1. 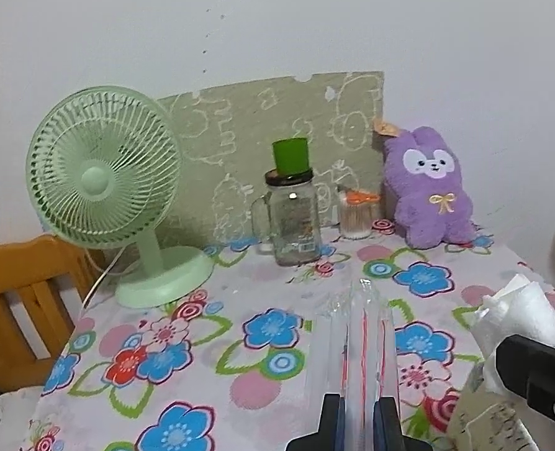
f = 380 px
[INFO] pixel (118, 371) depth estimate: 41.7 cm
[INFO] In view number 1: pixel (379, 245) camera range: 60.6 cm
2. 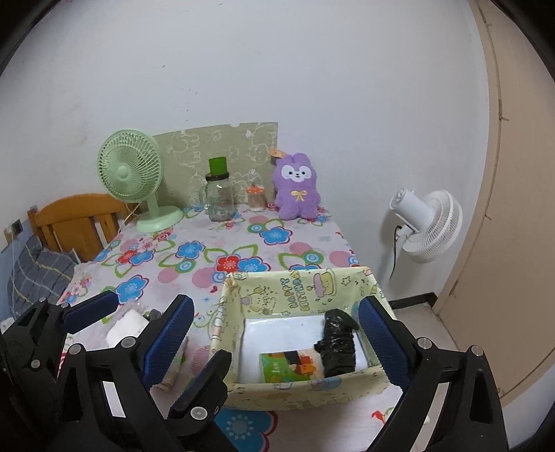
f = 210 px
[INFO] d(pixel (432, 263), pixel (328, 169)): 84.0 cm
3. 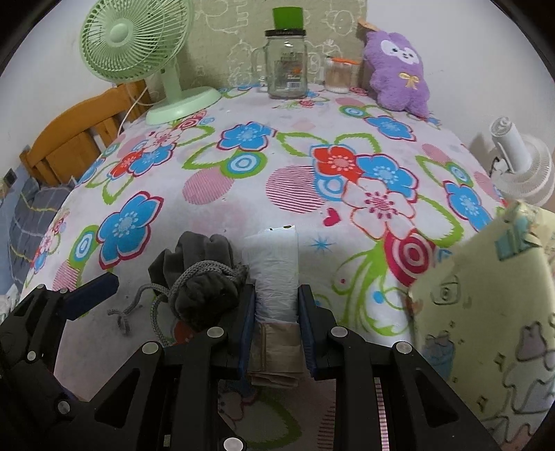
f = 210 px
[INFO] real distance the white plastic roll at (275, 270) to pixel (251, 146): 17.1 cm
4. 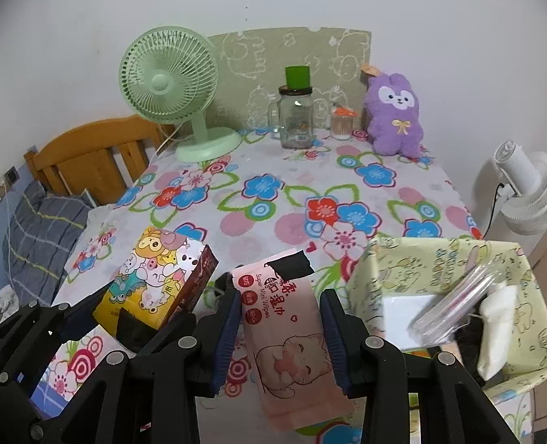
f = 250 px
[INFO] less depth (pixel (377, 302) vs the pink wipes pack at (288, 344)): the pink wipes pack at (288, 344)
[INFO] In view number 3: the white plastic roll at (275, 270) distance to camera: 11.7 cm
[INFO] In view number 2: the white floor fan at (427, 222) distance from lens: 59.8 cm
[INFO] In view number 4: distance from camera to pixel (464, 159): 59.3 cm
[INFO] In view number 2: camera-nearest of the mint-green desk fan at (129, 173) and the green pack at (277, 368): the green pack
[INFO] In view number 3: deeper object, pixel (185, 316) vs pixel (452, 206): pixel (452, 206)
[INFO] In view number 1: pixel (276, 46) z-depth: 60.3 cm
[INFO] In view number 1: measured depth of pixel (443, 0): 56.7 cm
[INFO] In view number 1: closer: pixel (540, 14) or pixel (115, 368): pixel (115, 368)
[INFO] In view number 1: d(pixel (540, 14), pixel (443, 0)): 22.6 cm
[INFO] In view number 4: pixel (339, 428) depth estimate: 15.9 cm
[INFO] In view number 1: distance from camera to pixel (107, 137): 41.8 cm
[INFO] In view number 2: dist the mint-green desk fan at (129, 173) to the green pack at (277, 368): 55.0 cm
